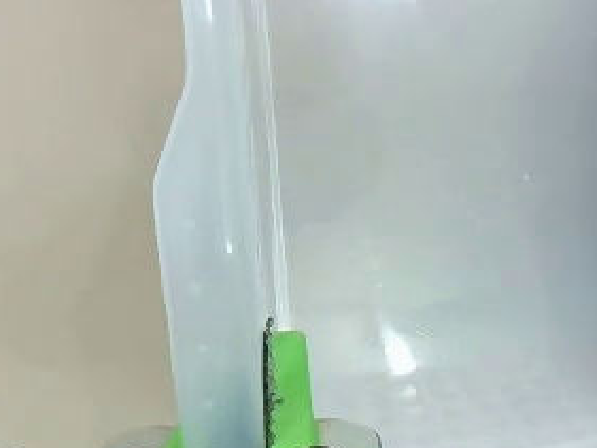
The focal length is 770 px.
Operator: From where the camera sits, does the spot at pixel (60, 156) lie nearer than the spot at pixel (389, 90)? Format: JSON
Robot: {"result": false}
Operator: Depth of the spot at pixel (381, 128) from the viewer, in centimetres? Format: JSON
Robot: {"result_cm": 21.7}
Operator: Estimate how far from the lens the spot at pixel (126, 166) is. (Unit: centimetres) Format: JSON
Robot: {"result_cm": 24.6}
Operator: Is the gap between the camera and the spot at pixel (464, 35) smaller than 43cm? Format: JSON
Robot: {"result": true}
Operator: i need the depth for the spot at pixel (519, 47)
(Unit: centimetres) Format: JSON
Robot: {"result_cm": 21.1}
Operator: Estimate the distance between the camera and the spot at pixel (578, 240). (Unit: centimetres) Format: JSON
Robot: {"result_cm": 22.9}
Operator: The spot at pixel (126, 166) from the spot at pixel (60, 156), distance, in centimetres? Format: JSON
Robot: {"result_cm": 2.4}
